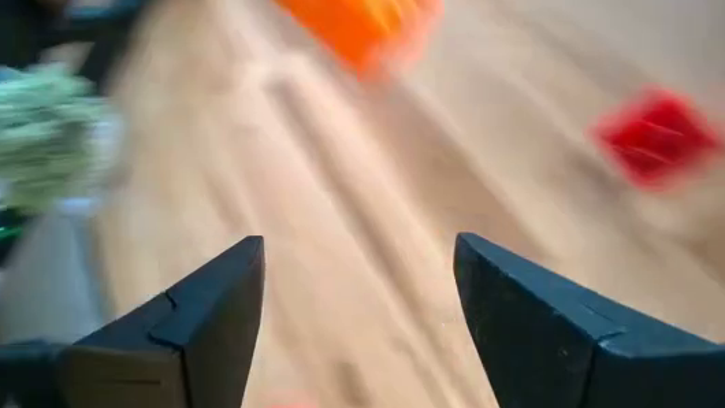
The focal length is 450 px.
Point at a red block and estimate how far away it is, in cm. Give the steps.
Position in the image: (658, 138)
Endpoints: (636, 105), (681, 171)
Span in the image = sqrt((681 - 636)^2 + (171 - 105)^2) = 80 px
Real span ≈ 3.3 cm
Distance from the camera = focal length * real span / span in the image = 450 * 3.3 / 80 = 18.6 cm
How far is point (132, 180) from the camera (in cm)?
49.3
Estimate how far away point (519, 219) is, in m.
0.236
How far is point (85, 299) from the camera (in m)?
0.534
